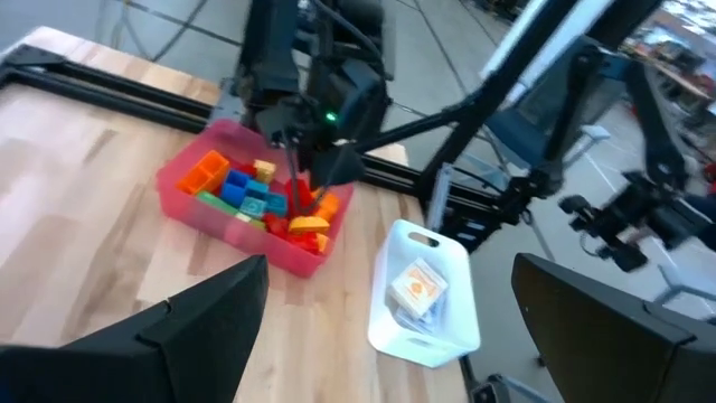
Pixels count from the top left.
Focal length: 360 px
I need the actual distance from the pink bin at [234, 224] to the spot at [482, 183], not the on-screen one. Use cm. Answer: 64.2 cm
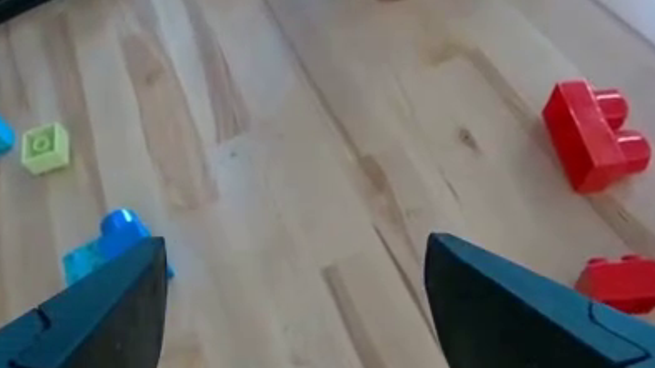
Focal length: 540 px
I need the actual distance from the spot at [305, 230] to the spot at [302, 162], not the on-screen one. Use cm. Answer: 5.5 cm
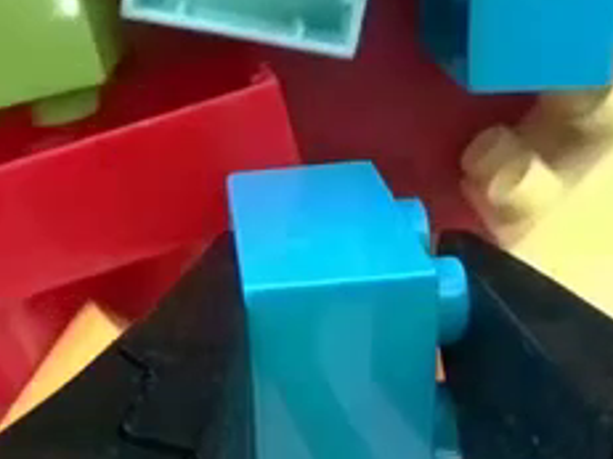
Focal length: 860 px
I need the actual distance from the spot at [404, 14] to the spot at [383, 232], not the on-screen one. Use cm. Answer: 5.1 cm
